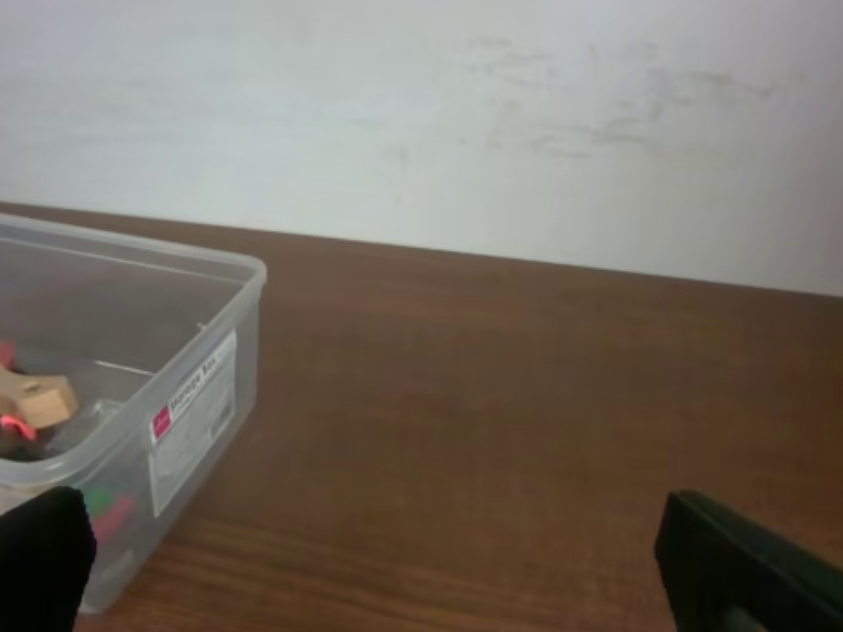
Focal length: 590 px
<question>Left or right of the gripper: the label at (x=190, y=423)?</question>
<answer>That's left.</answer>
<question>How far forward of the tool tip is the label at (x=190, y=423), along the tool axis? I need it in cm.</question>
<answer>Close to 16.6 cm.</answer>
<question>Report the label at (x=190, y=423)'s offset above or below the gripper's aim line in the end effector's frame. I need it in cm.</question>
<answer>Shift 10.3 cm down.</answer>
